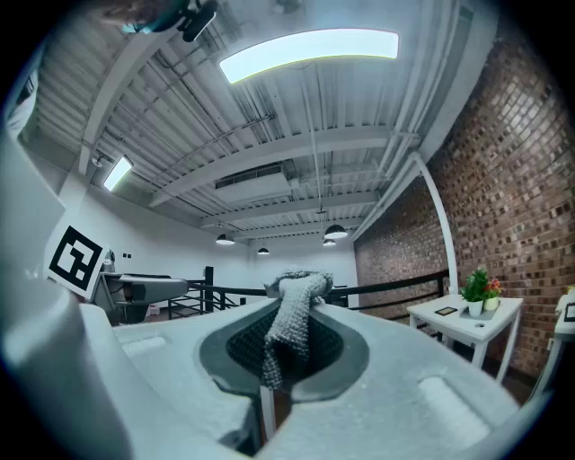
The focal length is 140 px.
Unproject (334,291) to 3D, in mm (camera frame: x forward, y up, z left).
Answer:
(1379, -665, -495)

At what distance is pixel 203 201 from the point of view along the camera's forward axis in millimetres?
3366

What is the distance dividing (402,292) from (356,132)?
3.10 metres

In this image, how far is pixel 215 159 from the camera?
80.06 inches

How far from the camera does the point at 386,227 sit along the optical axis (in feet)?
9.76

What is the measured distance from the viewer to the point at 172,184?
2.31 m

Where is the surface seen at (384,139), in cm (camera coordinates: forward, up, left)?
(141.2, 124.1, -128.2)

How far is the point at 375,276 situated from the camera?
3.80 metres

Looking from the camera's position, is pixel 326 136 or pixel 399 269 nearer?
pixel 326 136

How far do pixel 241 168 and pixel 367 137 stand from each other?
188.5cm

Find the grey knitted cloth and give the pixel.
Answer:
(289,332)

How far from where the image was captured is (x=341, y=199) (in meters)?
3.38

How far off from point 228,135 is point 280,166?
0.95m

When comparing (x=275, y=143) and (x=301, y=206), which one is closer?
(x=275, y=143)

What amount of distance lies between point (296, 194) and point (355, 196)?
5.091 ft

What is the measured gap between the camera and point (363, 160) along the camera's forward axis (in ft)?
7.20

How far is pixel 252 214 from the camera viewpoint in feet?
12.78
